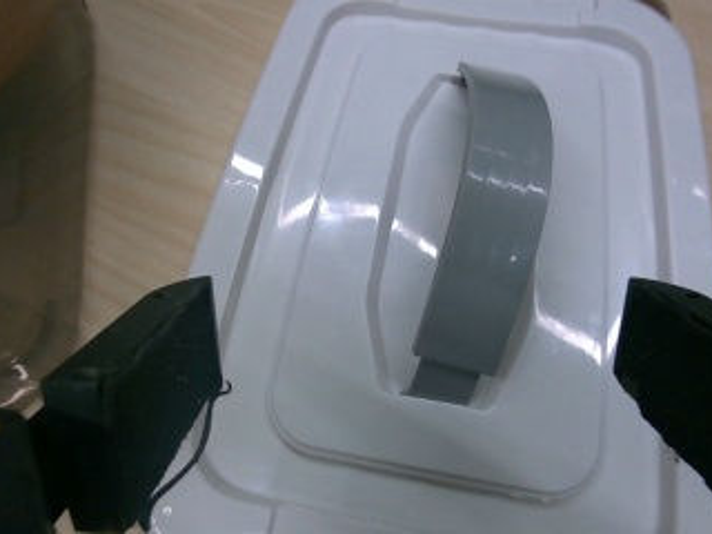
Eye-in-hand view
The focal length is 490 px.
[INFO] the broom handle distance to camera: Not in this picture
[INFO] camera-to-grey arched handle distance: 12.6 cm
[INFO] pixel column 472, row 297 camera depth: 12.7 cm
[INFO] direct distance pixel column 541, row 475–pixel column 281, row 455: 7.9 cm
